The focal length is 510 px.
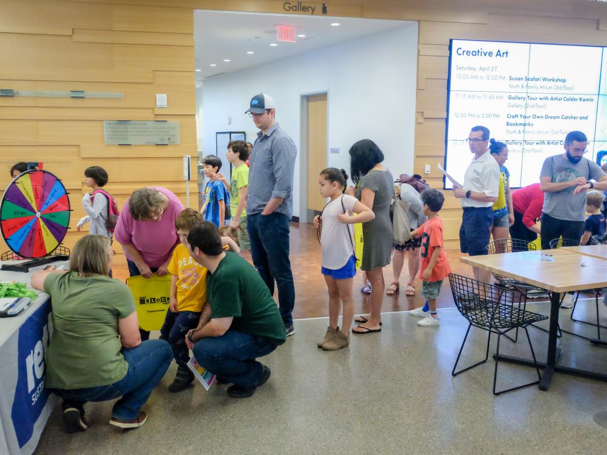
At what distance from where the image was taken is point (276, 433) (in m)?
2.62

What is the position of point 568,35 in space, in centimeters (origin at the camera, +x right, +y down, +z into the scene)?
(379, -275, 740)

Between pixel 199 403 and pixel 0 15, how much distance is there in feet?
16.7

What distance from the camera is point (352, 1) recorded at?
656 centimetres

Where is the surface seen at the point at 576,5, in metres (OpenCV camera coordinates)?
(3.90, -3.17, 7.39)

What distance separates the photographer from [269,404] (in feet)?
9.58

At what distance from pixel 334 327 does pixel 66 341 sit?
193cm

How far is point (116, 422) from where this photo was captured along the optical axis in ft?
8.52

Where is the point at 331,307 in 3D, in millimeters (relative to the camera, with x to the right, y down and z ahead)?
(201, 583, 3695)

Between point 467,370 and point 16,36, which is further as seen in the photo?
point 16,36

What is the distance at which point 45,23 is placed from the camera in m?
5.65

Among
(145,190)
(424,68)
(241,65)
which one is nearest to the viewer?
(145,190)

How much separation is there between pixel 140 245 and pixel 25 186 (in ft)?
2.50

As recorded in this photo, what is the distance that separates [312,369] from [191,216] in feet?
4.27

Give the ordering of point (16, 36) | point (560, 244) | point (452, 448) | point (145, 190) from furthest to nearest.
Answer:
point (16, 36), point (560, 244), point (145, 190), point (452, 448)

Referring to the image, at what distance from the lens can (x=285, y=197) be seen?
12.2 feet

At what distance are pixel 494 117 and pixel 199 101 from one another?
997 centimetres

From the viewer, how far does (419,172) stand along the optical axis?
7.15 meters

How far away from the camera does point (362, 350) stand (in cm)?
367

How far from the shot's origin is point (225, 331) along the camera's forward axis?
9.21 ft

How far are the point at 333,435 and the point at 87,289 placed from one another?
4.67 ft

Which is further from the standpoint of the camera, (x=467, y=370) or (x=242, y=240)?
(x=242, y=240)

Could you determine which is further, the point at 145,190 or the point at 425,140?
the point at 425,140
